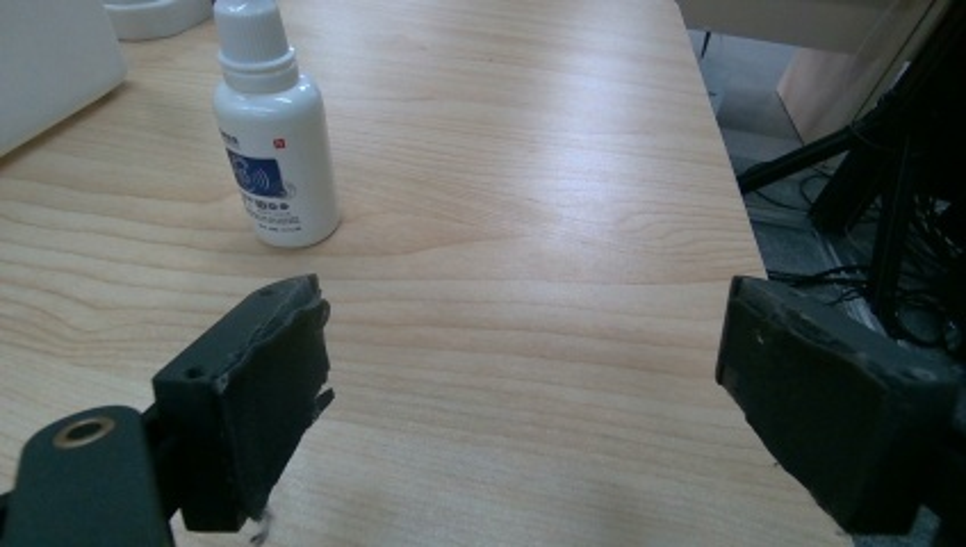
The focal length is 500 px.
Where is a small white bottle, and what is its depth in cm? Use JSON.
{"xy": [269, 110], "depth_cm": 13.5}
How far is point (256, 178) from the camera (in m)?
0.148
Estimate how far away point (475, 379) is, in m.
0.137
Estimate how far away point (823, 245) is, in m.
1.143
